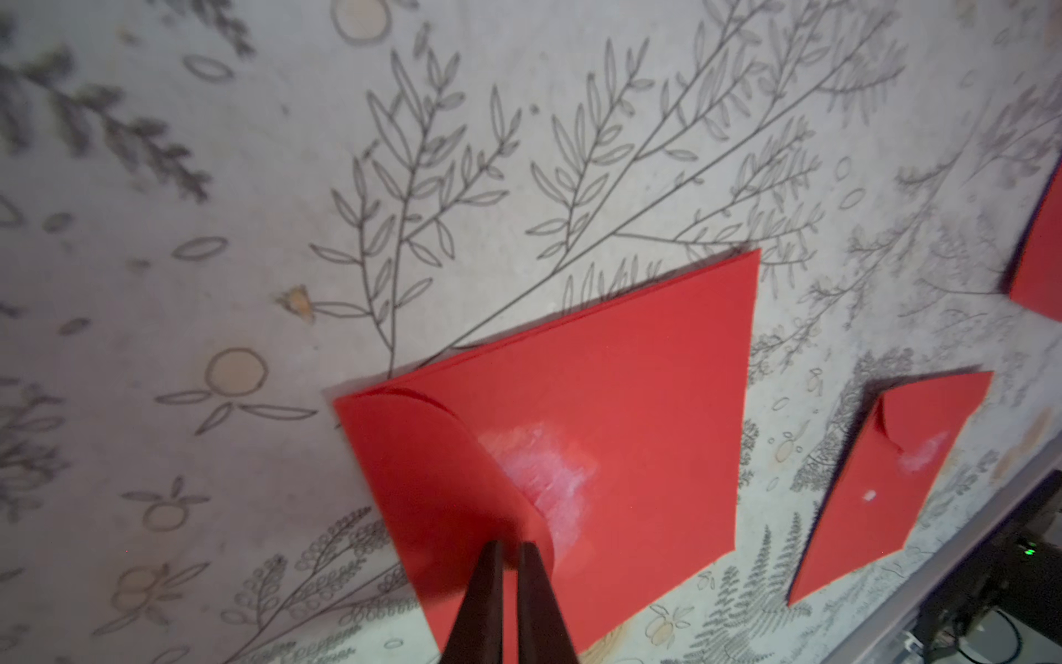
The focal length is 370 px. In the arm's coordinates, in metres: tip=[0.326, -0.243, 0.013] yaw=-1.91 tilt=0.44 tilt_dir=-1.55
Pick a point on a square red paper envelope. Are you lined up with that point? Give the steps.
Square red paper envelope: at (595, 411)
Going straight down, the gripper lands at: (516, 550)
Gap right in the picture ≈ 0.021 m
Gap up in the picture ≈ 0.034 m
Picture right, in the arm's axes = (cos(yaw), sin(yaw)) = (cos(-1.91), sin(-1.91)) = (-0.333, -0.943)
Picture up, in the arm's axes = (-sin(yaw), cos(yaw)) = (0.943, -0.333)
Move = gap right · picture right + gap up · picture up = 0.021 · (-0.333, -0.943) + 0.034 · (0.943, -0.333) = (0.025, -0.031) m
New position = tip + move = (0.326, -0.243) + (0.025, -0.031) = (0.351, -0.274) m
Length of the move = √(0.025² + (-0.031)²) = 0.040 m
Lined up (within 0.02 m)? 0.040 ≥ 0.02, so no
